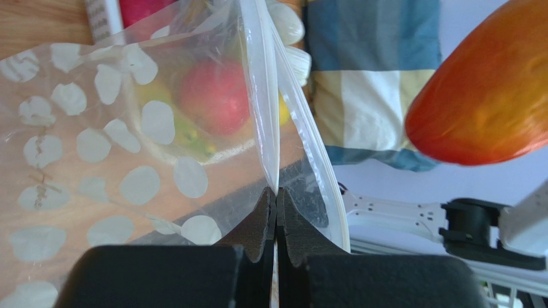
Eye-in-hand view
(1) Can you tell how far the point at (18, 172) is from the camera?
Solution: 0.234m
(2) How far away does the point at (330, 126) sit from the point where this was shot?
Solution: 0.710m
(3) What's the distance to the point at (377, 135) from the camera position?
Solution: 0.670m
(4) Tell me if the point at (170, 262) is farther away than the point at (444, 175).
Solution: no
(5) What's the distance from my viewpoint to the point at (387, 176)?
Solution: 0.812m
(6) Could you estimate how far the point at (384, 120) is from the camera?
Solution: 0.657m
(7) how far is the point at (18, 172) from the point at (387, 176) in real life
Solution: 0.795m
